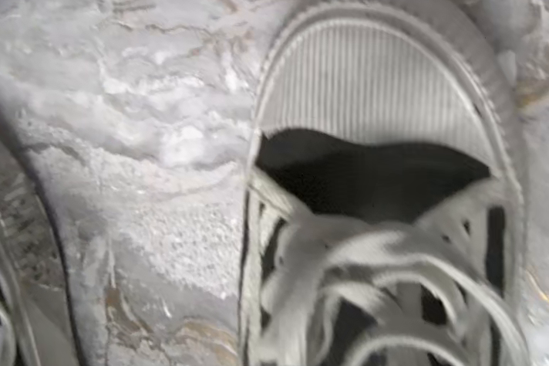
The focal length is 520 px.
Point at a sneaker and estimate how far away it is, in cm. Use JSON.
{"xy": [382, 260], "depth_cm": 14.1}
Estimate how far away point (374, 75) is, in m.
0.162
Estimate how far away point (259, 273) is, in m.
0.170
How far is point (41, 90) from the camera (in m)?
0.248
